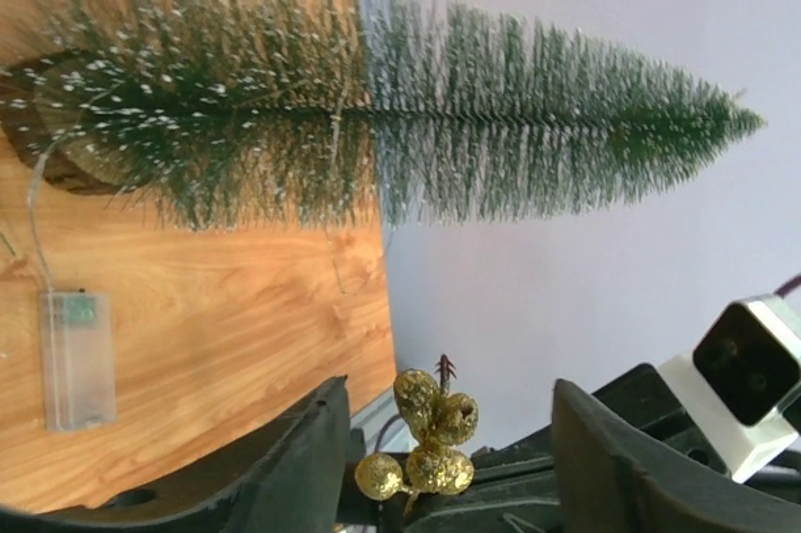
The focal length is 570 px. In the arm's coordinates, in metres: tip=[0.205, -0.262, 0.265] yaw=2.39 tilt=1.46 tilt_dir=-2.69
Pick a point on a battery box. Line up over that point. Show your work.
Battery box: pixel (78, 358)
Going straight down, the gripper lands at: (447, 385)
Error right in the image: about 0.090 m (measured in the arm's xy plane; from this camera angle, the point appears left of the landing spot)
Error up in the image: about 0.042 m
Image right, in the arm's axes = (cos(yaw), sin(yaw)) = (cos(2.39), sin(2.39)) = (-0.731, 0.683)
Image up, in the arm's axes = (-sin(yaw), cos(yaw)) = (-0.683, -0.731)
Move = error right * image right + error up * image up = 0.090 * (-0.731, 0.683) + 0.042 * (-0.683, -0.731) = (-0.094, 0.031) m
New position = tip + move = (0.205, -0.262) + (-0.094, 0.031) = (0.111, -0.231) m
Distance to move = sqrt((-0.094)^2 + 0.031^2) = 0.099 m
Lined up before the move (within 0.02 m)? 0.099 >= 0.02, so no
